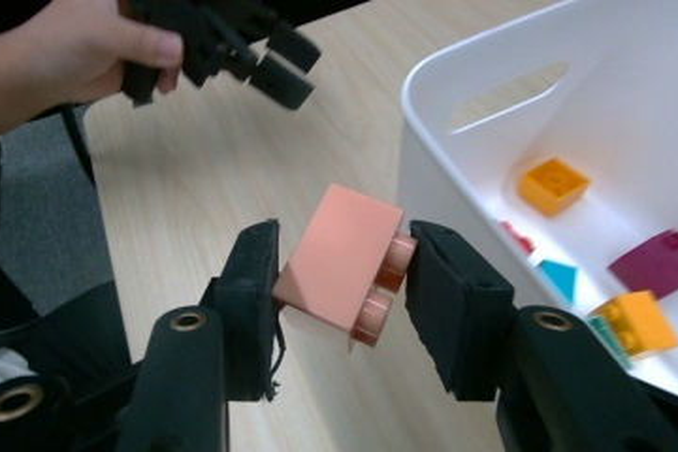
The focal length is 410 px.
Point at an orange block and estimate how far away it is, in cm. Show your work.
Pixel: (554, 183)
Edge pixels: (528, 171), (573, 201)
Span in the image = sqrt((573 - 528)^2 + (201 - 171)^2) = 54 px
Real span ≈ 3.7 cm
Distance = focal length * real span / span in the image = 410 * 3.7 / 54 = 28.1 cm
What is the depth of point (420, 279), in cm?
9.2
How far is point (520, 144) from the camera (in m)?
0.29
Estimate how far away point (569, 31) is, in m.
0.22
